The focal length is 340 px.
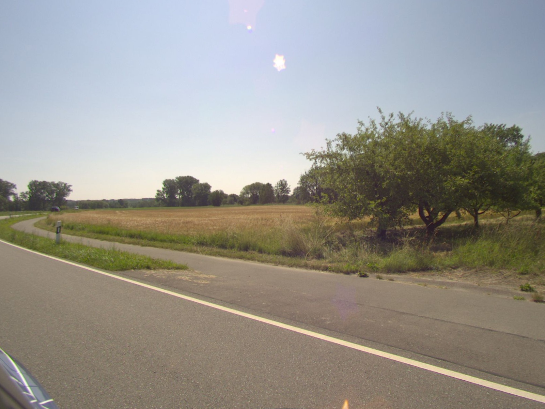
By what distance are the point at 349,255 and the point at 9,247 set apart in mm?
14252

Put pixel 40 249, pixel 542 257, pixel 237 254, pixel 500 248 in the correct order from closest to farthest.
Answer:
pixel 542 257 < pixel 500 248 < pixel 237 254 < pixel 40 249

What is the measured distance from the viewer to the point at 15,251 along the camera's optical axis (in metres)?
13.4

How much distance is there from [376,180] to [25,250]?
14453 millimetres

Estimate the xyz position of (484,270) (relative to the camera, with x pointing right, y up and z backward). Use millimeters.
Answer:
(5359, -1630, -8353)

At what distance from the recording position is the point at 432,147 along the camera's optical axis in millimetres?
12942

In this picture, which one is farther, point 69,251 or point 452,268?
point 69,251

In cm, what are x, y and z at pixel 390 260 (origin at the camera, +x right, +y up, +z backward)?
(307, -141, -865)

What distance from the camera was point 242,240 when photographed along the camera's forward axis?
42.2 ft

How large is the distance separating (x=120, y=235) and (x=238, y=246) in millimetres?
10693

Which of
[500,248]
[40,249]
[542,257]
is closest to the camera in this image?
[542,257]

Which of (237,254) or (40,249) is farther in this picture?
(40,249)

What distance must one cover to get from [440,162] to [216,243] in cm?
1027

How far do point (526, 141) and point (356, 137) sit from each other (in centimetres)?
1082

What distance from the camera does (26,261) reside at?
1039 cm

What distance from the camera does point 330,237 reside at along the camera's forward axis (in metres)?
12.0

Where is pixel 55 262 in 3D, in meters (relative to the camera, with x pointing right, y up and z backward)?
(-6.28, -1.64, -10.18)

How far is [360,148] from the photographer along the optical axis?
13213 mm

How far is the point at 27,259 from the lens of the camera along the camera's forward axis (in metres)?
10.9

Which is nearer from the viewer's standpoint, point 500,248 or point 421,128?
point 500,248

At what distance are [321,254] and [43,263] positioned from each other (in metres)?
7.94

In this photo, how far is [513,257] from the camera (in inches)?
348

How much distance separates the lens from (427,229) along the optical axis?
55.6 feet
